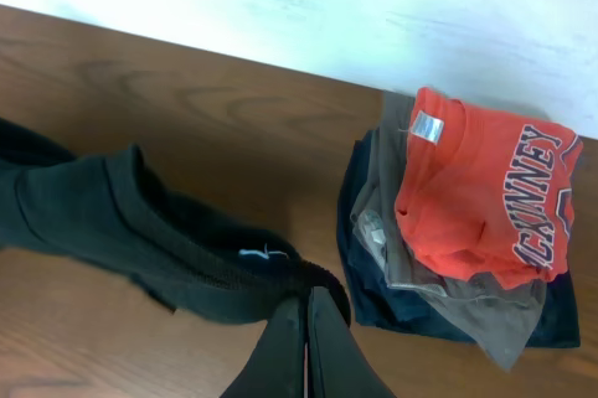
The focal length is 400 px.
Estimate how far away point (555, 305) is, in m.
0.469
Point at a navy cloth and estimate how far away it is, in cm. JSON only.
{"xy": [390, 309], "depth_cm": 48.5}
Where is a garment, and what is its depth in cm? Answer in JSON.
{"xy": [489, 225], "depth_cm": 41.3}
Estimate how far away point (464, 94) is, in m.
0.623
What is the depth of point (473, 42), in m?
0.538
